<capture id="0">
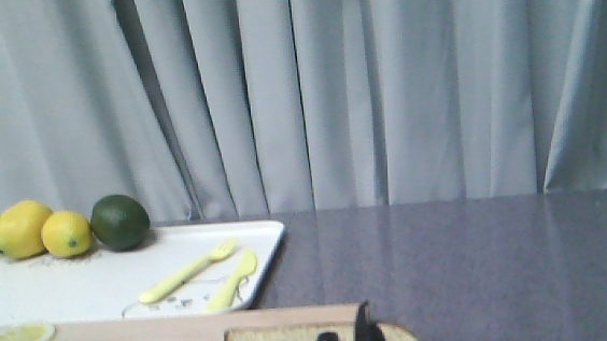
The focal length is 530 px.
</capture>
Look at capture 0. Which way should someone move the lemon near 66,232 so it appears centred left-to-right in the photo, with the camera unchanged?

right

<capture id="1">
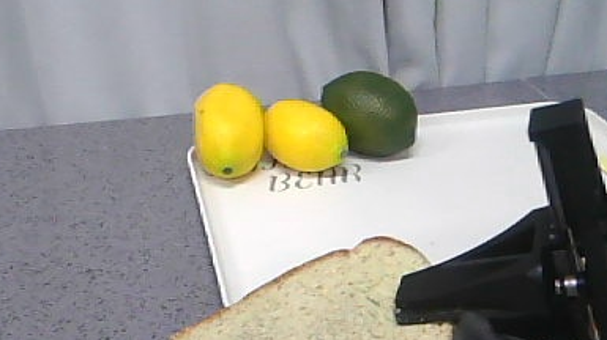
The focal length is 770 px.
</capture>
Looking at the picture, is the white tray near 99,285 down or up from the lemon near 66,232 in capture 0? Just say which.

down

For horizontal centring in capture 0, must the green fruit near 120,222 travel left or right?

right

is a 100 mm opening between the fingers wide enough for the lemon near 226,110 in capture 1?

yes

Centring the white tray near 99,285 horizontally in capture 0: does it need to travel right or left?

right

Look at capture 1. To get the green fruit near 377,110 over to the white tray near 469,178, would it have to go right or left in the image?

right

